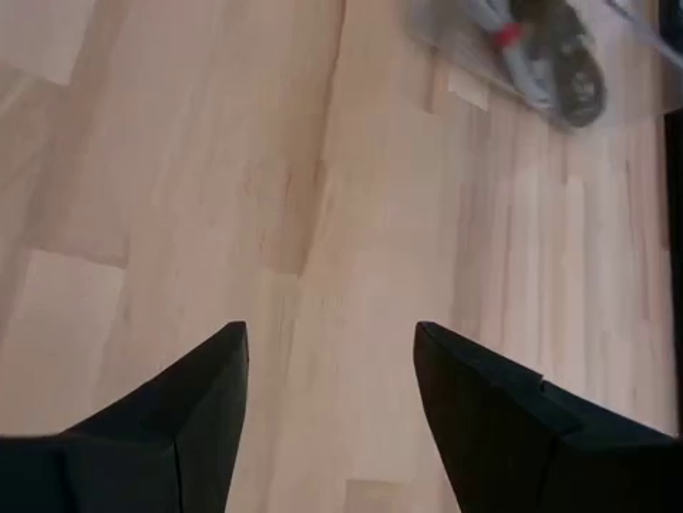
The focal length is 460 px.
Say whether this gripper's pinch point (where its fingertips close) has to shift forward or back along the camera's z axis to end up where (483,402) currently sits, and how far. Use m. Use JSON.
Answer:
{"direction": "back", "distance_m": 0.031}

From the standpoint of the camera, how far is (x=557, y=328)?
0.372 metres

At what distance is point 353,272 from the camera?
0.915 feet

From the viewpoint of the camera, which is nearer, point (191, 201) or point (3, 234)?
point (3, 234)

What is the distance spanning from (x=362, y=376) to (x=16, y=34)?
0.815 feet

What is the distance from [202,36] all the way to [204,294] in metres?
0.144

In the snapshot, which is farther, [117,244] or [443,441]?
[117,244]

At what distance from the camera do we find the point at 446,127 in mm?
343

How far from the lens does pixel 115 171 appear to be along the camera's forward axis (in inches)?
8.41

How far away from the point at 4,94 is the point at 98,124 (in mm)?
41

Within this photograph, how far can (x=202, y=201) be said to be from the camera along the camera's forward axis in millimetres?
235

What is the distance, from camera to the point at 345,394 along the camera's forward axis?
263 mm

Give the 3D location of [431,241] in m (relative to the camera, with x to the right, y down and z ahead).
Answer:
(0.060, -0.010, 0.317)

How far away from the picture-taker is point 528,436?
2.66 inches

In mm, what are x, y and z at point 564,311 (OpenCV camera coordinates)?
(174, 43, 381)

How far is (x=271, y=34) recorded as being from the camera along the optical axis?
0.900 ft

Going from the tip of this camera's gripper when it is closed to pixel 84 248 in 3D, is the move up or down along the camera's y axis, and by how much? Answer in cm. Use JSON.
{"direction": "up", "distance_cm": 2.3}

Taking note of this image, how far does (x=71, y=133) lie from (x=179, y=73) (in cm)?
6.6

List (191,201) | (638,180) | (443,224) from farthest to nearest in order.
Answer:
(638,180) > (443,224) > (191,201)

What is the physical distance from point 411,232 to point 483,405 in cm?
23.4

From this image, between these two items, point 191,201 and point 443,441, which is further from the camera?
point 191,201

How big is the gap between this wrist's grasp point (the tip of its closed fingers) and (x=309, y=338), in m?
0.150

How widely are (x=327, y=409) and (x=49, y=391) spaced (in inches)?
5.50

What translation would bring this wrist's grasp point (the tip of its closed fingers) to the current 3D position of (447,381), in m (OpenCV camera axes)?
(0.021, 0.005, -0.019)

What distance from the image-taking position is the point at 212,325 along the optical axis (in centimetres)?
22.8

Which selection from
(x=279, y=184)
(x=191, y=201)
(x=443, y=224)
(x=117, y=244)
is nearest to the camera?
(x=117, y=244)

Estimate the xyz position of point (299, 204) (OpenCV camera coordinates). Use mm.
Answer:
(-25, -30, 266)
